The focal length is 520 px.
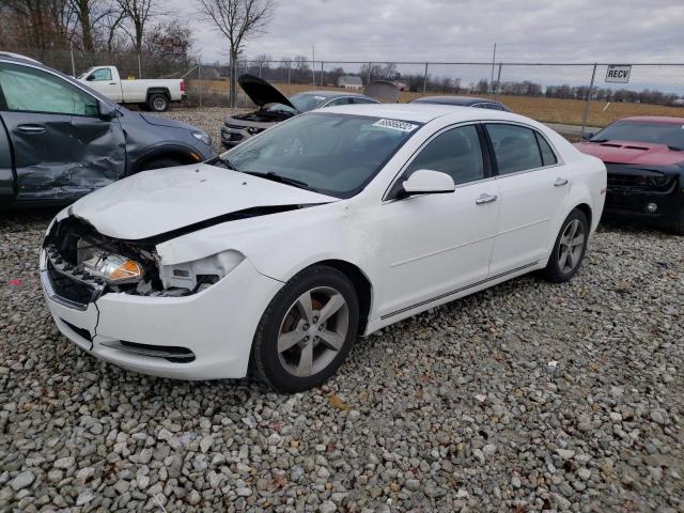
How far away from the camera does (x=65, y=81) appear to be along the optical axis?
540 centimetres

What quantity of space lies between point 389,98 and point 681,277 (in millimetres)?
11655

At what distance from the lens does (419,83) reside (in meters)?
20.1

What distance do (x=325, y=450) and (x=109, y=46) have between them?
3031cm

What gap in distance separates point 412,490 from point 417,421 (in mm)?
497

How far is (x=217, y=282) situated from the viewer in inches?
98.7

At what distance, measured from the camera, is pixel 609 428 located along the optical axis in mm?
2912

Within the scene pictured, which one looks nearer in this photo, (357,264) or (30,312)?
(357,264)

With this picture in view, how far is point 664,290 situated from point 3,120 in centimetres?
659

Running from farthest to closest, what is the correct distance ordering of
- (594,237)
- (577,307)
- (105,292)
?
1. (594,237)
2. (577,307)
3. (105,292)

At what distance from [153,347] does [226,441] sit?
59 centimetres

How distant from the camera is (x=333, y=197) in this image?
121 inches

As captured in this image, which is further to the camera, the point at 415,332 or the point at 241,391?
the point at 415,332

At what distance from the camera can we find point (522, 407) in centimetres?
305

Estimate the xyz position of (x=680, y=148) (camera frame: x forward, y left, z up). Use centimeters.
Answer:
(748, -489, 157)

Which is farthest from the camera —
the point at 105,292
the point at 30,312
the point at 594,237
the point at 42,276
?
the point at 594,237

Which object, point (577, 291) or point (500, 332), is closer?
point (500, 332)

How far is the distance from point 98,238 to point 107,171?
10.0ft

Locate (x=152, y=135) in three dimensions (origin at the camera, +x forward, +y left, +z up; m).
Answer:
(5.80, 2.13, 1.36)

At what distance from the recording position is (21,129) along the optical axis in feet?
16.6

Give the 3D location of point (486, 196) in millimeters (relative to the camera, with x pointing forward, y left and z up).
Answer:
(3781, -1058, 441)

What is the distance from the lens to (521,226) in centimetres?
415

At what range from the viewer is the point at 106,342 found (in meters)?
2.60
